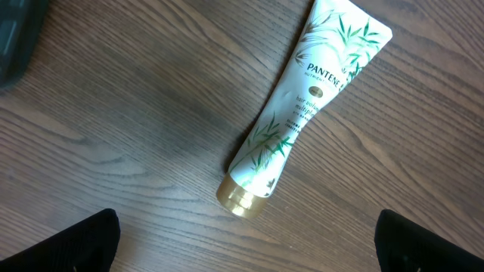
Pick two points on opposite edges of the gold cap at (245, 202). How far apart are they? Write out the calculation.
True span ≈ 4.5 cm
Edges: (219, 186), (260, 212)
Apparent span = √((260 - 219)² + (212 - 186)²) = 49 px
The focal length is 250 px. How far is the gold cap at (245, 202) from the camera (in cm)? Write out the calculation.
Distance = focal length × true span / apparent span = 250 × 4.5 / 49 = 23.0 cm
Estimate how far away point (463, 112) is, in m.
0.264
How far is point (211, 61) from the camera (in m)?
0.231
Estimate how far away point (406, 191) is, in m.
0.292
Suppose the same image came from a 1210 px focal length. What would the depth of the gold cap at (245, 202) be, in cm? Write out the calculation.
Distance = focal length × true span / apparent span = 1210 × 4.5 / 49 = 111.1 cm
